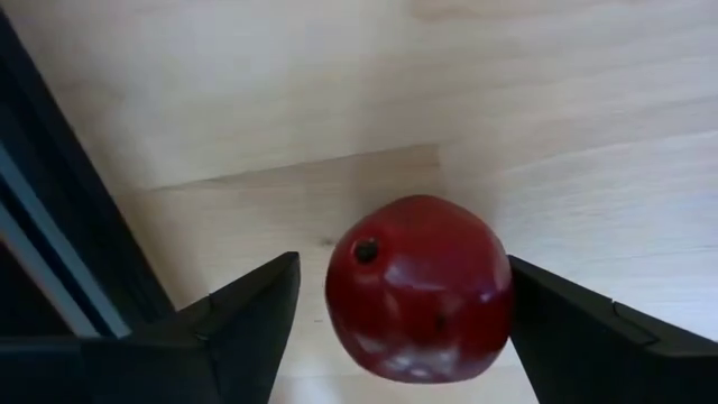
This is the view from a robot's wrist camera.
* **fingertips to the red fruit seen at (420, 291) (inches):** 1.2
